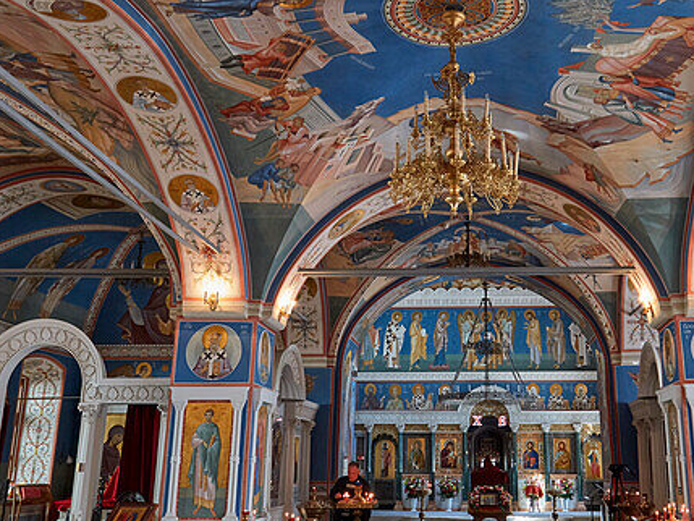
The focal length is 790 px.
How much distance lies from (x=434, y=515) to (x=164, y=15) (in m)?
21.7

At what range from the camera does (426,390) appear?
28.4m

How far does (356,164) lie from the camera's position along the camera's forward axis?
11.3 metres

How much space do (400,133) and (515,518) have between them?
1827 cm

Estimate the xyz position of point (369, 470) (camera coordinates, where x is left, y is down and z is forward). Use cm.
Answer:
(-100, 748, 2870)

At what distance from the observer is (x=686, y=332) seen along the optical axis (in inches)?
410

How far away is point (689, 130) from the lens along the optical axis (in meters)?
9.36

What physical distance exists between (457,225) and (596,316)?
4.57m

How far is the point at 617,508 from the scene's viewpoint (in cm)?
1368

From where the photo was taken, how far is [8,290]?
16.9 m

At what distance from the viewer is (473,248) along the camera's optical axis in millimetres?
15916

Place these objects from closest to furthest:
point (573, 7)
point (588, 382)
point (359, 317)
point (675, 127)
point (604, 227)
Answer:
point (573, 7) < point (675, 127) < point (604, 227) < point (359, 317) < point (588, 382)

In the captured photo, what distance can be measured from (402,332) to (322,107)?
19839mm

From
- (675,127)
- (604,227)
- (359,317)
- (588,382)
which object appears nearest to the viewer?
(675,127)

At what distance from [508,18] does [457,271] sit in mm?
6057

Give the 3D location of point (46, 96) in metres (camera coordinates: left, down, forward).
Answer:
(3.43, -1.94, 9.64)

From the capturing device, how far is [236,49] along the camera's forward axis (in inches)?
336

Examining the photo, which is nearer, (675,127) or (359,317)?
(675,127)

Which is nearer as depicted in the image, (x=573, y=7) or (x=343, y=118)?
(x=573, y=7)

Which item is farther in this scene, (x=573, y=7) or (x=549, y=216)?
(x=549, y=216)

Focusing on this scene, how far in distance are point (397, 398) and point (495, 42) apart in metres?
21.4

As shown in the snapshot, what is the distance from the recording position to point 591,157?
418 inches

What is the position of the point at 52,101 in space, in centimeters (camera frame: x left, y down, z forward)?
(340, -191, 975)
